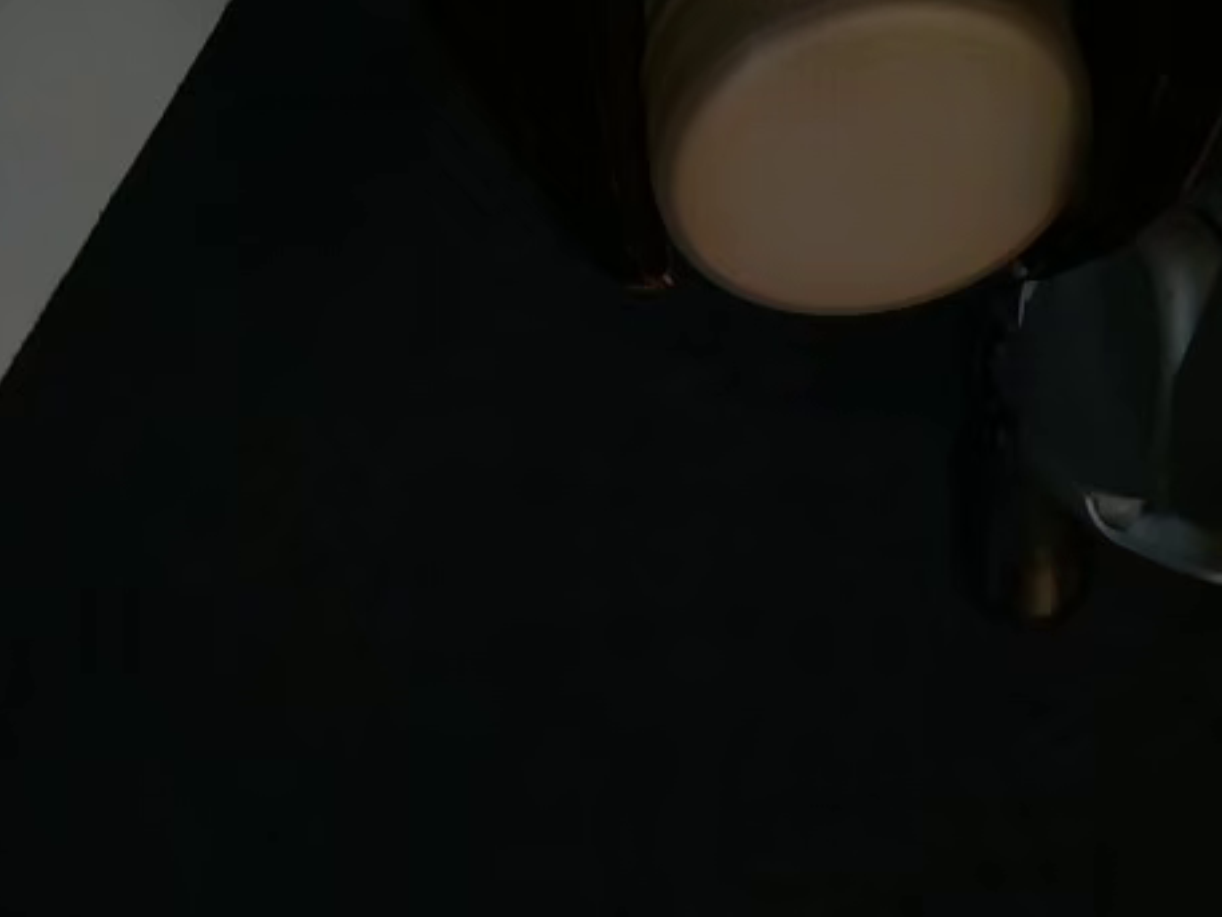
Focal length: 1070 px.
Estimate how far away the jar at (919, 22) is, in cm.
7.8
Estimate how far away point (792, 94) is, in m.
0.074
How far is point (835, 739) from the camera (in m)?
0.564
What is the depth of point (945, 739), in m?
0.563
